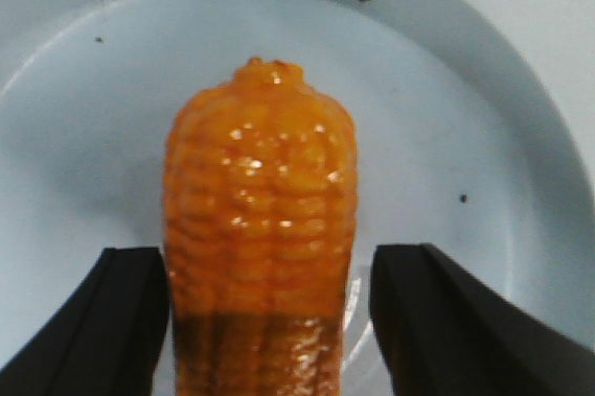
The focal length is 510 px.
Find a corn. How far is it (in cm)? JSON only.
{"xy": [258, 182], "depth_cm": 9.7}
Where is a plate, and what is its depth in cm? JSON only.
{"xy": [59, 85], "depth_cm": 13.9}
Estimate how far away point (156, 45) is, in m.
0.137
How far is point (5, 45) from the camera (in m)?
0.132
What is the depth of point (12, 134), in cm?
14.2
